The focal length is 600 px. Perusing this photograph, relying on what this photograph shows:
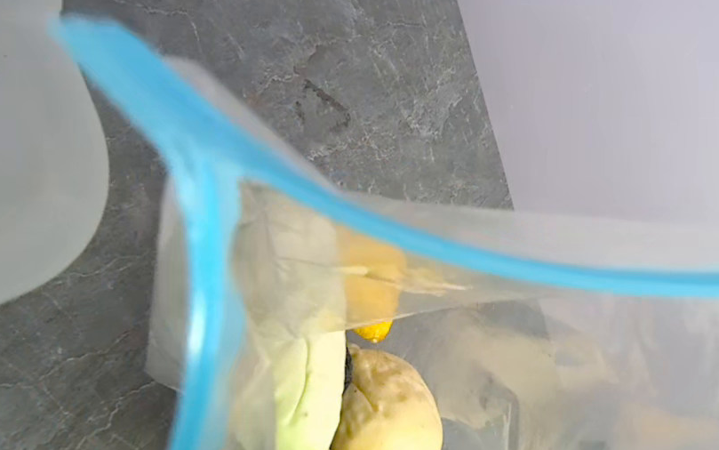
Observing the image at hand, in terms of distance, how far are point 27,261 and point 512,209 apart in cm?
49.5

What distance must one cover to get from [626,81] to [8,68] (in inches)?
20.28

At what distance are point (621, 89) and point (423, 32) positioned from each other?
19.3 cm

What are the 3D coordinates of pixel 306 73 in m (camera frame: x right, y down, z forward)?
(-0.029, -0.086, 0.411)

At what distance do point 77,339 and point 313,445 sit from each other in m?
0.107

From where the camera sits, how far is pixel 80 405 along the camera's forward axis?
26.2cm

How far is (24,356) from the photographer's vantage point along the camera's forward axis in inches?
9.97

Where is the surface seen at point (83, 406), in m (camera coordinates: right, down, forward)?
(-0.112, 0.072, 0.262)

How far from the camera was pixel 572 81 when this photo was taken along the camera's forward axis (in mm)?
577

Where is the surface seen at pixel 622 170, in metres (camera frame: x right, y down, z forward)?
(0.257, -0.049, 0.565)

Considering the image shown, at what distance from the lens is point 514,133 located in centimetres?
61.2

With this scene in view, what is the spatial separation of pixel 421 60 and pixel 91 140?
14.91 inches

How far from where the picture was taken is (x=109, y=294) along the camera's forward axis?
28.3 centimetres

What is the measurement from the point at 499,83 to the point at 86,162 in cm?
49.7

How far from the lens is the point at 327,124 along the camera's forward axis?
0.416 m

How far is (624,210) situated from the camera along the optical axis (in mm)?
569

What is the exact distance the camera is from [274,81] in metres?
0.389

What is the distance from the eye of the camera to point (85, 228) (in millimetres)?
173
